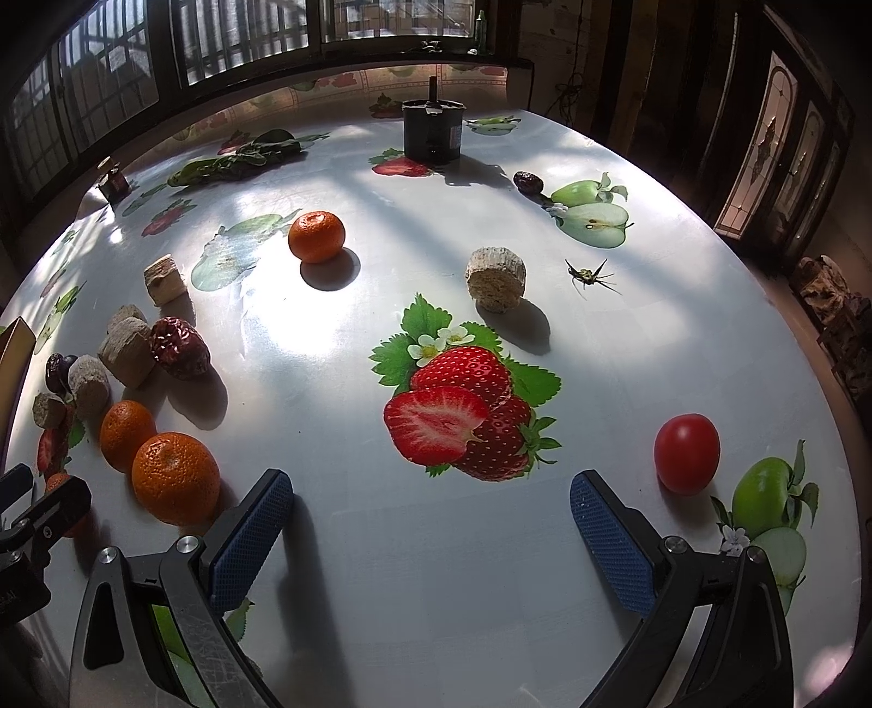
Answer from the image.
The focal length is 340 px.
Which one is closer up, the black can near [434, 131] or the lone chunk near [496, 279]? the lone chunk
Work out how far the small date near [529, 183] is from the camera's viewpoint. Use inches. 9.0 inches
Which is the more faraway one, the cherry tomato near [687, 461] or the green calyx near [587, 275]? the green calyx
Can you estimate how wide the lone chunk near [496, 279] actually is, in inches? 1.1 inches
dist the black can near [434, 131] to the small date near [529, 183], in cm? 10.6 centimetres
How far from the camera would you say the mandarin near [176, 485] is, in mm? 83 millimetres
